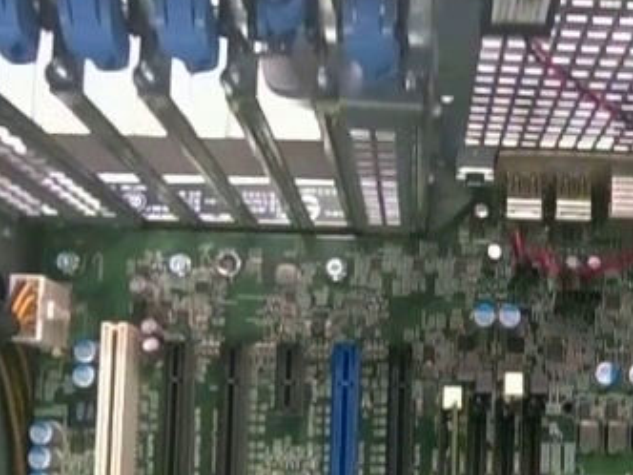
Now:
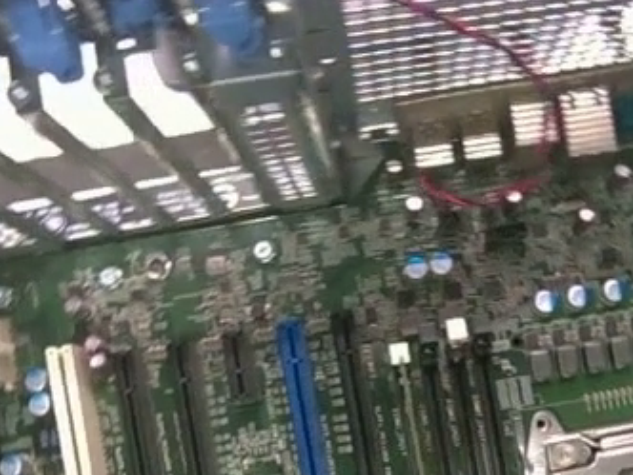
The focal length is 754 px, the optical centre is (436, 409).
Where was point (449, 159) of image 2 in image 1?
[537, 214]
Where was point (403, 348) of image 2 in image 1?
[457, 392]
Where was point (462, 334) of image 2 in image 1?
[517, 390]
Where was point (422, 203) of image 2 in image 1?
[501, 252]
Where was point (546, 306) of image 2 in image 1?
[605, 378]
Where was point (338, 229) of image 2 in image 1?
[412, 262]
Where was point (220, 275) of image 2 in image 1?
[287, 284]
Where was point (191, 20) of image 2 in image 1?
[331, 36]
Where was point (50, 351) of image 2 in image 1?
[106, 326]
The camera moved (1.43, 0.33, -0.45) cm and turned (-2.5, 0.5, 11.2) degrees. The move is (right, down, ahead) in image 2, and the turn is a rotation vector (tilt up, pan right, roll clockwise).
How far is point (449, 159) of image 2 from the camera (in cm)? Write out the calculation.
In image 1: (537, 214)
Lens distortion: small
With the camera's turn undone = (537, 214) rotated by (2.5, -0.5, -11.2) degrees = (488, 163)
Disparity in x = 488 - 449 = 39 px
Pixels from centre = 488 - 436 = 52 px
Depth = (focal length * move right - pixels from centre * move ahead) / disparity = (754 * 1.43 - 52 * (-0.45)) / 39 = (1078.22 - (-23.4)) / 39 = 1101.62 / 39 = 28.2 cm
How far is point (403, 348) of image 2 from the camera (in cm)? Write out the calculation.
In image 1: (457, 392)
Lens distortion: small
With the camera's turn undone = (457, 392) rotated by (2.5, -0.5, -11.2) degrees = (444, 356)
Disparity in x = 444 - 403 = 41 px
Pixels from centre = 444 - 436 = 8 px
Depth = (focal length * move right - pixels from centre * move ahead) / disparity = (754 * 1.43 - 8 * (-0.45)) / 41 = (1078.22 - (-3.6)) / 41 = 1081.82 / 41 = 26.4 cm
